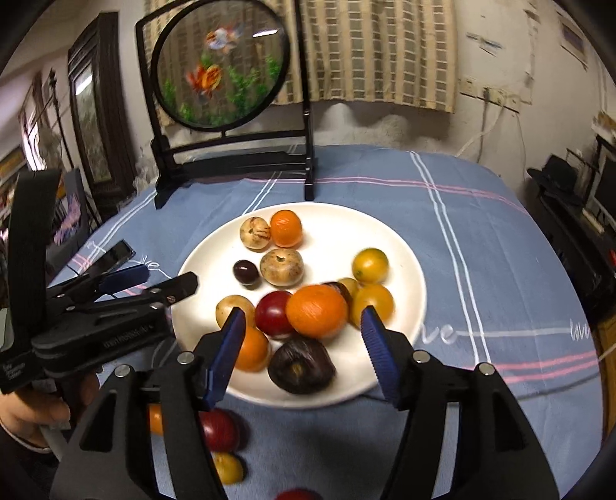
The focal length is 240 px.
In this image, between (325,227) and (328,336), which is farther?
(325,227)

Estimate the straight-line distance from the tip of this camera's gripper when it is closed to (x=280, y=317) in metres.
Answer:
0.060

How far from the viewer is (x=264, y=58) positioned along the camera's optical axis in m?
0.305

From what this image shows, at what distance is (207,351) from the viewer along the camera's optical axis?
79 mm

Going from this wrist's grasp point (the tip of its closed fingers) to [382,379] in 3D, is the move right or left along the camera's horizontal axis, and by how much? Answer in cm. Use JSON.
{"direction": "right", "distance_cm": 2.9}

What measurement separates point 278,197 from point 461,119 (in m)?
0.929

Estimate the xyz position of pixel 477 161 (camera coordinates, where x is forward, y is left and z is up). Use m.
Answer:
(0.804, -0.780, 0.406)

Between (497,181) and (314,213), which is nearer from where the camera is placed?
(314,213)

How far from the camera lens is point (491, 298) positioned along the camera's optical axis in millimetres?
198

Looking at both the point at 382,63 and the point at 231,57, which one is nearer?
the point at 231,57

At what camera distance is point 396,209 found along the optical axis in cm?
33.4

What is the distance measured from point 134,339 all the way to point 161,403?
0.221 ft

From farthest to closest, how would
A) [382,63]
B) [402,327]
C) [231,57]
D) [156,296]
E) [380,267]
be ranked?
[382,63]
[231,57]
[380,267]
[402,327]
[156,296]

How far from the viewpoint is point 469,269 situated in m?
0.233

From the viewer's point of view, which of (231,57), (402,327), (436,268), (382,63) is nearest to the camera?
(402,327)

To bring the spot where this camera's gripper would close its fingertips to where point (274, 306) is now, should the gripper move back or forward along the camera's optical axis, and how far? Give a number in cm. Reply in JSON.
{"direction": "forward", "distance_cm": 5.8}

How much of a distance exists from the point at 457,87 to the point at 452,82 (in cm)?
16.1

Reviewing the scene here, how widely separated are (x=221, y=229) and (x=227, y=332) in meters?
0.222

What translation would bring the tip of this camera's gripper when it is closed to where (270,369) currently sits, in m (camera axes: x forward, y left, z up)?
(0.027, 0.026, -0.050)

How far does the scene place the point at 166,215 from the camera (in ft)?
1.342

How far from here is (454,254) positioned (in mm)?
254

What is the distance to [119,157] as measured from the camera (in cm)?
105.6

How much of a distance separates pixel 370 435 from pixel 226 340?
138 mm

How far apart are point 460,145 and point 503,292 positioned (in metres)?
0.935

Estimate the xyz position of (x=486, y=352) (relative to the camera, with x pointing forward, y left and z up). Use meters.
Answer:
(0.158, -0.170, -0.095)

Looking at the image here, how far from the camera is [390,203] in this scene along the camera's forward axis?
347 millimetres

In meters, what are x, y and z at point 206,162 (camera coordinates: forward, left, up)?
(0.459, 0.215, 0.194)
